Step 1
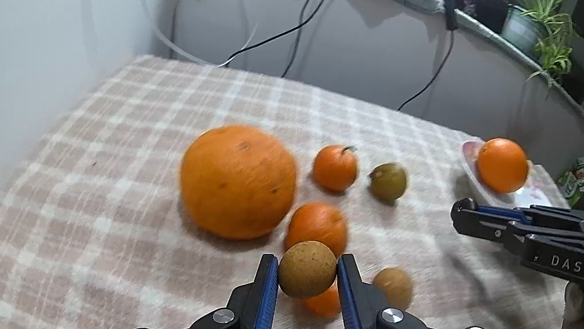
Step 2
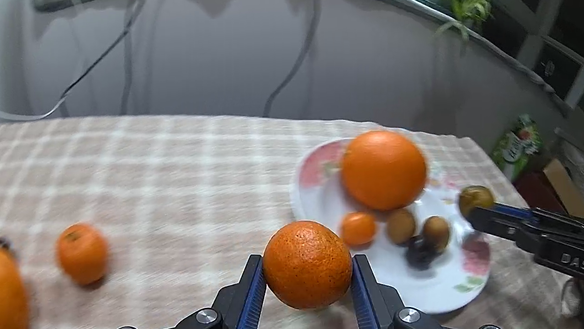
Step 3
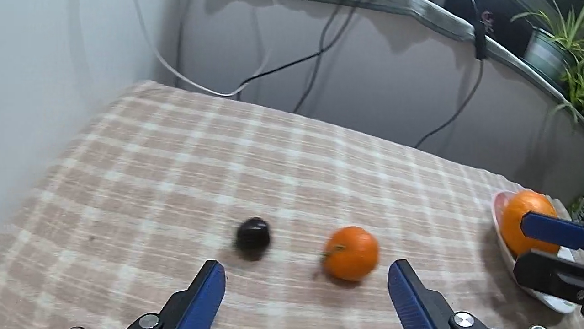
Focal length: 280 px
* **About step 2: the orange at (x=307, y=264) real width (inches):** 1.4
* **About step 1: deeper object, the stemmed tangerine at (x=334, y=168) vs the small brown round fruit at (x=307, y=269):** stemmed tangerine
